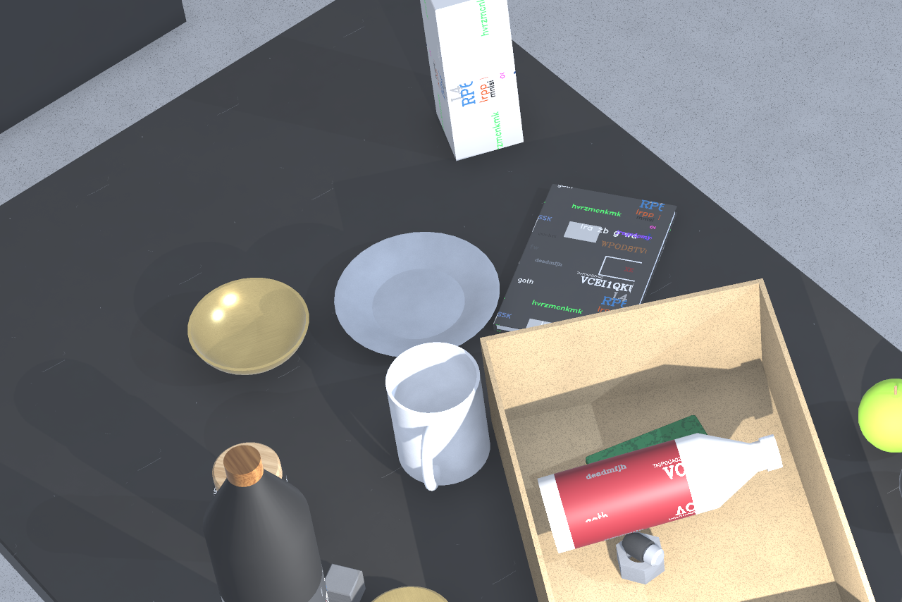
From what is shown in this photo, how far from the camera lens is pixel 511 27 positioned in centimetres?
462.8

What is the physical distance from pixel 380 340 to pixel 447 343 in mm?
143

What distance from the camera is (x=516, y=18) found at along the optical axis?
4.640 meters

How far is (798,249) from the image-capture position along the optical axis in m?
4.291

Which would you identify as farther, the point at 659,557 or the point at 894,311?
the point at 894,311

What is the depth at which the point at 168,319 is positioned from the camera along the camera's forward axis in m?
3.052

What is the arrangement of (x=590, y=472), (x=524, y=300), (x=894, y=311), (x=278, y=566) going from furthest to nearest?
1. (x=894, y=311)
2. (x=524, y=300)
3. (x=590, y=472)
4. (x=278, y=566)

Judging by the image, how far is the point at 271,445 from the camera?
2937mm

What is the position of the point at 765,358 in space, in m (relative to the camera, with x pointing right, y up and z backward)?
(0.287, -0.052, -2.905)

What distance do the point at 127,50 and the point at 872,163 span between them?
43.43 inches

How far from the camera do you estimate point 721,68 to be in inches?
178.36

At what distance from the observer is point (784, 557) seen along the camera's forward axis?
279.3 cm

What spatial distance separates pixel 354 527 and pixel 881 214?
5.355 ft

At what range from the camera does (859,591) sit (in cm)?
265.1

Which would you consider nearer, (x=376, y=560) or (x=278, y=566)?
(x=278, y=566)

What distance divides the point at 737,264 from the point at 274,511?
0.663 m

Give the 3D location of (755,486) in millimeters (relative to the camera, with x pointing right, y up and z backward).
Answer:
(272, -166, -2848)
